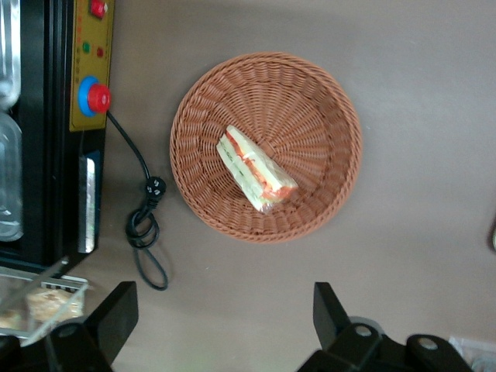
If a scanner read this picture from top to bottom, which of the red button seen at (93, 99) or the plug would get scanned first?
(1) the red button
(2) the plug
(1)
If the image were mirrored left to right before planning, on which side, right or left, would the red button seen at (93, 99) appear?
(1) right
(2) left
(1)
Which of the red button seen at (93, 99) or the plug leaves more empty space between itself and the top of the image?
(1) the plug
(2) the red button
(1)
